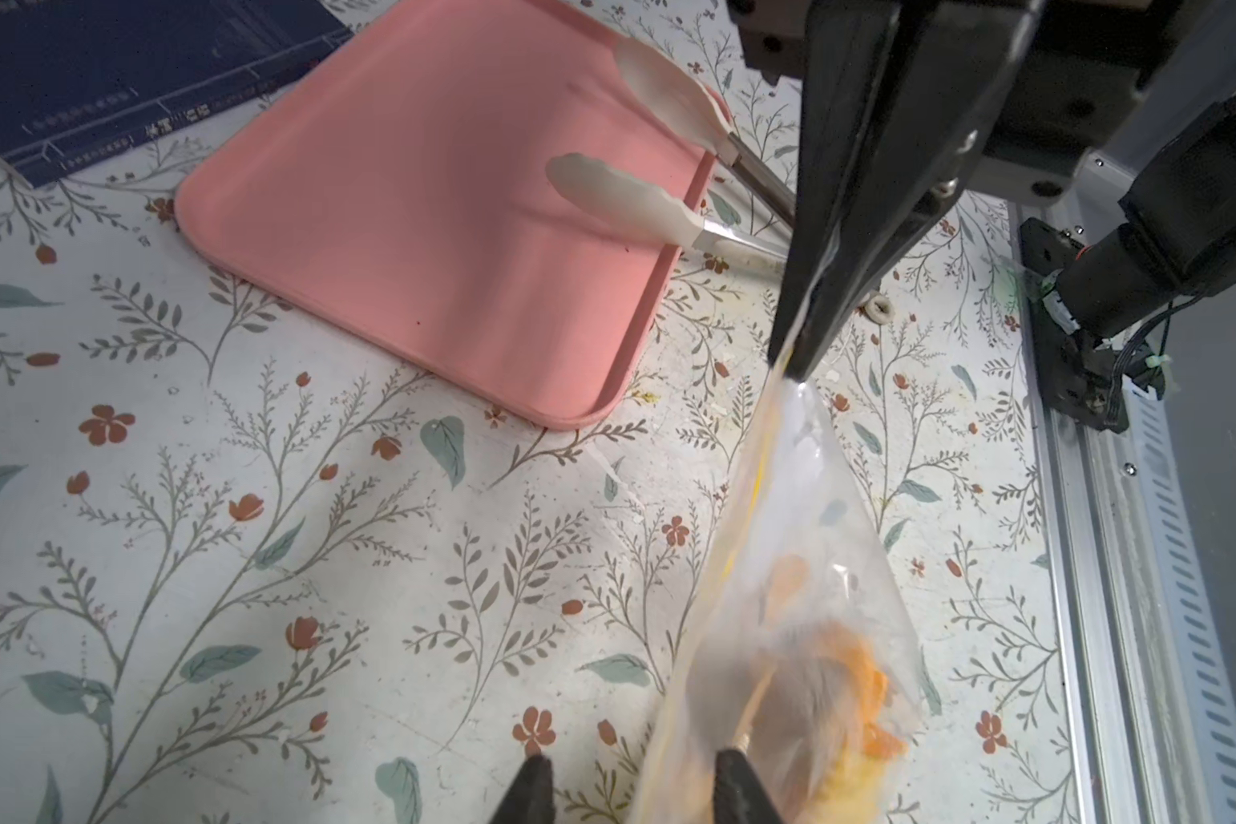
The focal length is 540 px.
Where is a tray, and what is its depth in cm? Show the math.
Pixel: (377, 200)
Endpoints: (297, 87), (669, 272)
Size in the image = √((669 − 297)² + (272 − 87)²) = 415 px
True size ≈ 22.2 cm
Depth = focal length × true size ÷ size in the image = 540 × 22.2 ÷ 415 = 28.9 cm
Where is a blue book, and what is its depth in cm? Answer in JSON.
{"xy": [66, 77], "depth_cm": 25.1}
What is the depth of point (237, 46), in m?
0.290
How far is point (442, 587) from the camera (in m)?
0.220
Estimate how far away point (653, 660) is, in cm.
23.3
